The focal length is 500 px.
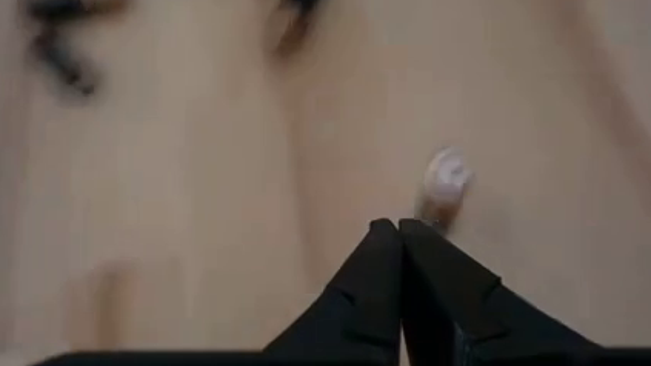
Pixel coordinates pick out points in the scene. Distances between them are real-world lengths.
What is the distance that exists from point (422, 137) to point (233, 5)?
113 mm

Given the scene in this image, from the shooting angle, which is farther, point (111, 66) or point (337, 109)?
point (111, 66)

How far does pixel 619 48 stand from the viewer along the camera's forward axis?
20.5 cm

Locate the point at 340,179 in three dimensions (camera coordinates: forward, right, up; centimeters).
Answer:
(19.8, 0.6, 0.2)

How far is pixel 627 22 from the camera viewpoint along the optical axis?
20.9 cm

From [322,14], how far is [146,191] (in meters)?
0.11

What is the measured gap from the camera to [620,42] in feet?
0.68

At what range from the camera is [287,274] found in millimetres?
186

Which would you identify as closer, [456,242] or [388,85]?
[456,242]

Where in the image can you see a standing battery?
(444, 180)

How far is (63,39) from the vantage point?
0.788ft

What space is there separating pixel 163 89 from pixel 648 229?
0.667ft

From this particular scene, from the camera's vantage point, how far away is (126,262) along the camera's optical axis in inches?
7.68

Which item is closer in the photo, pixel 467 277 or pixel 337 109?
pixel 467 277

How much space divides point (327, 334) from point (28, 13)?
25.7 cm

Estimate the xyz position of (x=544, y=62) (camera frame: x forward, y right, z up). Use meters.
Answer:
(0.206, 0.093, 0.052)

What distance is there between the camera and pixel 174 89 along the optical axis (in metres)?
0.22

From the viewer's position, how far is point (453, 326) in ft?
0.21
